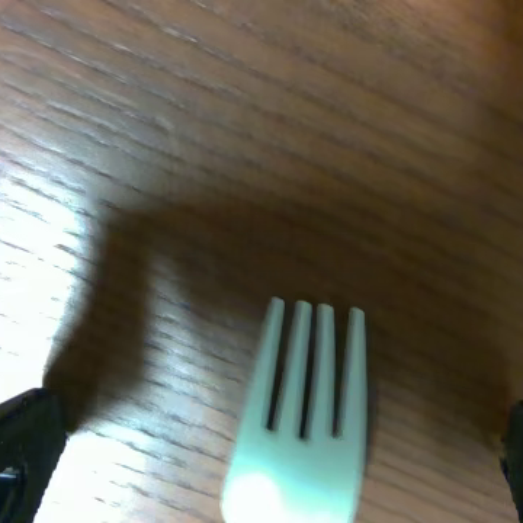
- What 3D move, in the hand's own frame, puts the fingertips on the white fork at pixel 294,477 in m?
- 0.003 m right, 0.004 m down, 0.007 m back
